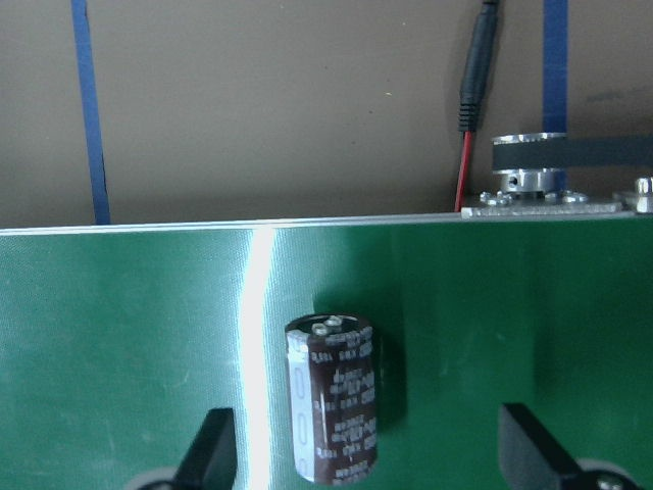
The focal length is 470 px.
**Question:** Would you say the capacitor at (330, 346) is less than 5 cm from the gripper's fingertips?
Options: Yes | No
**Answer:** Yes

